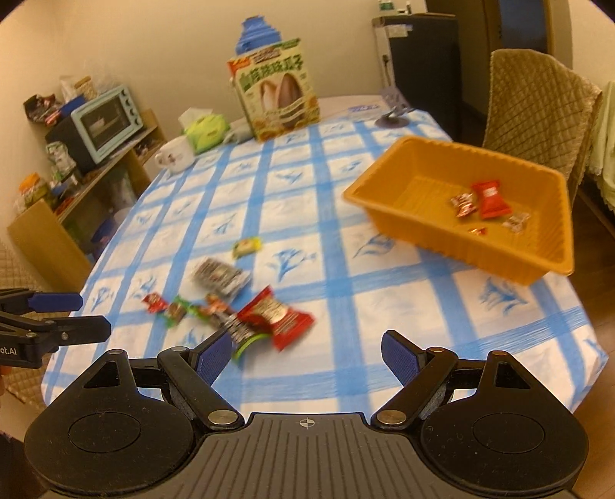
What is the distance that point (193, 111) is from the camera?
731mm

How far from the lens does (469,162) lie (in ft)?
1.200

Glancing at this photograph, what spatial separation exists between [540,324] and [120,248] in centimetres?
70.9

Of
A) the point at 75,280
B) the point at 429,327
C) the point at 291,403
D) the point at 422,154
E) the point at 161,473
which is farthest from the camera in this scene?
the point at 75,280

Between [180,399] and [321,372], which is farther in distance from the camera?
[321,372]

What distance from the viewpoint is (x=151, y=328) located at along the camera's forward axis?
0.341 metres

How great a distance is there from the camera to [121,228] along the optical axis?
1.916ft

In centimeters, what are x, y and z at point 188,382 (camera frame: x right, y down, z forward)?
(-3.2, 3.2, 7.0)

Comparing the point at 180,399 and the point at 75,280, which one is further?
the point at 75,280

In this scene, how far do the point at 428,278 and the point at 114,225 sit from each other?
1.350m

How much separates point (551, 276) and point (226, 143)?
827mm

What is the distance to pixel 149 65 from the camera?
104.3cm

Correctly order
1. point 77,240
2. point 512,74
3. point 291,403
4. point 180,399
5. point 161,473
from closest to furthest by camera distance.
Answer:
point 161,473 → point 180,399 → point 291,403 → point 512,74 → point 77,240

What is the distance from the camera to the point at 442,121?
97.1 centimetres

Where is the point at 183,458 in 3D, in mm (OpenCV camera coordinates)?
(-23, 37, 42)

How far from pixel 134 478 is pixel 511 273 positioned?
0.337m

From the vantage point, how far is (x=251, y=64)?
0.549m

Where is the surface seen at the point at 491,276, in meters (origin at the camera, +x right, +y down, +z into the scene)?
(0.209, 0.012, 0.279)

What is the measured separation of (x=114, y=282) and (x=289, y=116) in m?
0.569

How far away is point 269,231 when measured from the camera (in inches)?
16.65

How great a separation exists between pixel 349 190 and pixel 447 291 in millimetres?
162

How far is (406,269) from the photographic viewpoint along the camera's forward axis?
316 millimetres

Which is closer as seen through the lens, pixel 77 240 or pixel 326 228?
pixel 326 228
